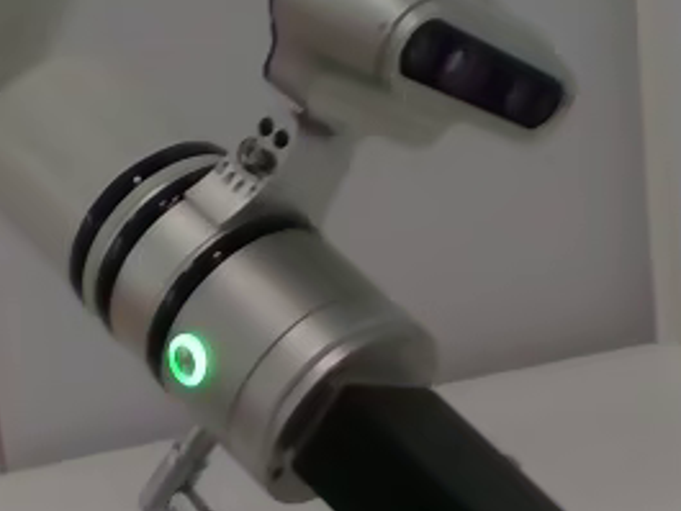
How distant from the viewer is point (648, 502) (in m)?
0.612

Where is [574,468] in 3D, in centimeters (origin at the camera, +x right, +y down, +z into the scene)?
(9.8, 9.0, 65.3)

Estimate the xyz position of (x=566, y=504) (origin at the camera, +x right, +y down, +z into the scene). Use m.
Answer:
(0.089, 0.098, 0.612)

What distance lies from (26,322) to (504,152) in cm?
24.4

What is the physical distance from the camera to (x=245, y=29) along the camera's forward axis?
2.325 ft

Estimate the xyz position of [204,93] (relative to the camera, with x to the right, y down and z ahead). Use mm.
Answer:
(-62, -74, 707)

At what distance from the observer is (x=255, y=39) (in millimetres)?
712

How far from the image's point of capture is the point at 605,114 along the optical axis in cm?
78.2

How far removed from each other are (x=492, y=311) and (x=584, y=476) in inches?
5.98

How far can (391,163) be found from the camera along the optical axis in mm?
745

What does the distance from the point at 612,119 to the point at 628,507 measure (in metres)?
0.245

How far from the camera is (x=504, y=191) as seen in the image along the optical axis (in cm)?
77.2

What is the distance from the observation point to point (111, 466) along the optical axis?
700 millimetres

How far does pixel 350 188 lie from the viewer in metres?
0.741

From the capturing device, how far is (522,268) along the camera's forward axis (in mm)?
783
